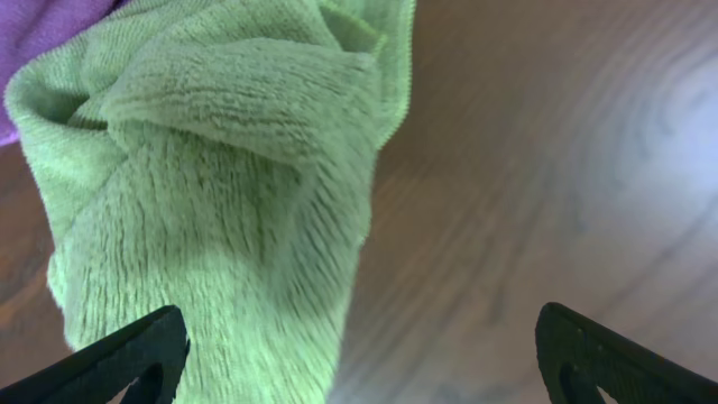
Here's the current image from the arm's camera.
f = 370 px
Query: What's the z-distance of the point at (491, 103) from the camera? Tell me briefly.
Result: Somewhere near 0.221 meters.
Query: What is the depth value of the point at (122, 161)? Tell me briefly.
Result: Maybe 0.160 meters.
Query: Along the viewing direction, how far away is the point at (447, 116)? Tell me briefly.
Result: 0.217 meters from the camera.
